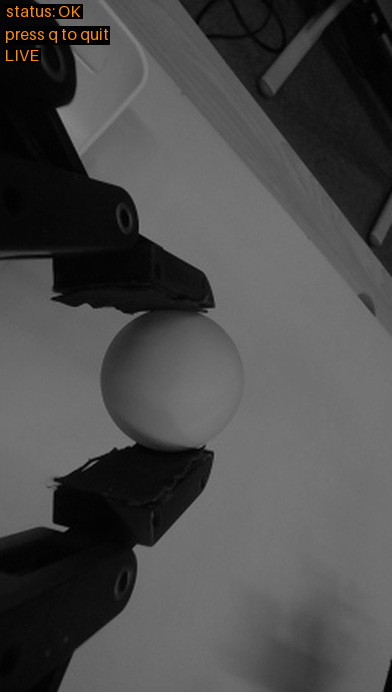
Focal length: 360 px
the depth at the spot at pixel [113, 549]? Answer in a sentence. The depth is 6.9 centimeters.
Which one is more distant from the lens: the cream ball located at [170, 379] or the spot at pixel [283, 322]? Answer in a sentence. That would be the spot at pixel [283, 322].
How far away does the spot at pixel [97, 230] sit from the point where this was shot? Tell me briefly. Approximately 6.4 centimeters.
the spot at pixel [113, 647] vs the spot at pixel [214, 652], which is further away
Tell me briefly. The spot at pixel [214, 652].
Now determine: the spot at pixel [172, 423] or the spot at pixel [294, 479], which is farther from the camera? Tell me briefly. Probably the spot at pixel [294, 479].
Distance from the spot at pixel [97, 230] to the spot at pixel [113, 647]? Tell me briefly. Close to 33.9 centimeters.
